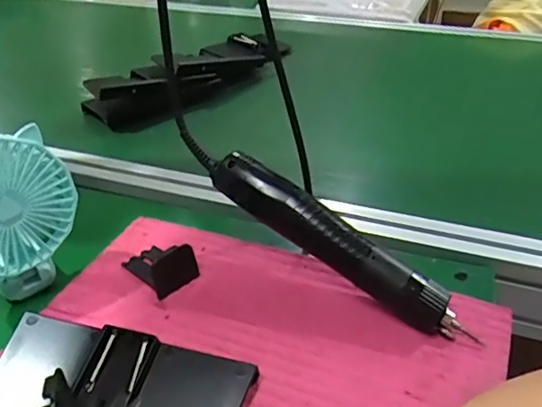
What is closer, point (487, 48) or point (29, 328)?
point (29, 328)

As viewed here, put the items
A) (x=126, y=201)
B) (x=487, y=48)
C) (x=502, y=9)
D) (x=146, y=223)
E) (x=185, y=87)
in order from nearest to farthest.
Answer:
1. (x=146, y=223)
2. (x=126, y=201)
3. (x=185, y=87)
4. (x=487, y=48)
5. (x=502, y=9)

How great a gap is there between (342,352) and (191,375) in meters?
0.103

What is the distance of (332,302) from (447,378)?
0.097 meters

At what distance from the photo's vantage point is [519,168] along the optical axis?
3.103ft

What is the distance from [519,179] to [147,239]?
2.460 feet

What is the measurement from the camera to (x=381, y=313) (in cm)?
39.7

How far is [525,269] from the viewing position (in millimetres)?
456

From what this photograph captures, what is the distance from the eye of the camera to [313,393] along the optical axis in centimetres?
34.2

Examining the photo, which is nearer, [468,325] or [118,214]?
[468,325]

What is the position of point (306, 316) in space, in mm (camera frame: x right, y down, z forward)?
(26, 82, 394)

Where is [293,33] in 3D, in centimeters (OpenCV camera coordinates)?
(3.8, -28.9, 91.4)

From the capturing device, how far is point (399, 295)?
384 mm

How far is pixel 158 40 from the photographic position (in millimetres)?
1220

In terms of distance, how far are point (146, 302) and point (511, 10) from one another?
1078 millimetres

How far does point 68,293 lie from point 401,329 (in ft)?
0.825

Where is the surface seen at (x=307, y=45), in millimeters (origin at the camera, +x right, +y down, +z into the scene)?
(63, -274, 932)

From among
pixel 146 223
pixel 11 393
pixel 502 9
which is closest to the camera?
pixel 11 393

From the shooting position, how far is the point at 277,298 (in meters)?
0.407

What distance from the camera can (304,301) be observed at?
405mm

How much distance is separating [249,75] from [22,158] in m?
0.400

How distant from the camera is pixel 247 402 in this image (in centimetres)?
33.7

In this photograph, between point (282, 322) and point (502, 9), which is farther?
point (502, 9)
